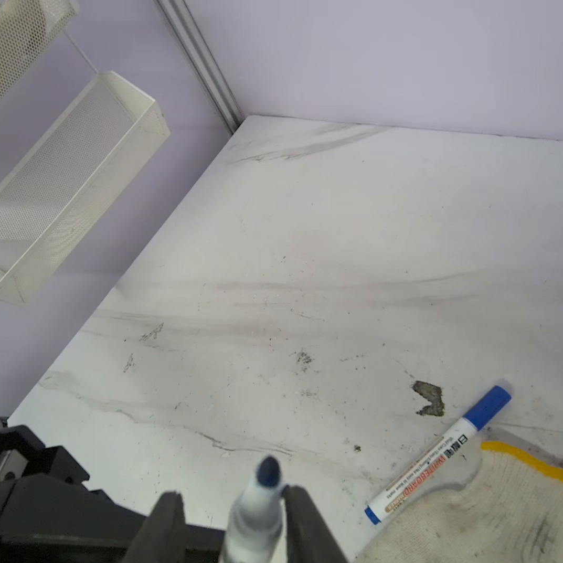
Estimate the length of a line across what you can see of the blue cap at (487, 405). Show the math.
Physical span ≈ 3.4 cm
Edges: (471, 423), (504, 389)
Span in pixels = √((504 − 471)² + (423 − 389)²) = 47 px
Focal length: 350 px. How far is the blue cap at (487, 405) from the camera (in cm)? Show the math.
Depth = focal length × physical span / span in pixels = 350 × 3.4 / 47 = 25.3 cm
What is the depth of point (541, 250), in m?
0.307
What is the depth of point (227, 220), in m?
0.568
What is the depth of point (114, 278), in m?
0.705
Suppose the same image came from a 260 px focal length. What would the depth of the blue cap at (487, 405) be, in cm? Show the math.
Depth = focal length × physical span / span in pixels = 260 × 3.4 / 47 = 18.8 cm
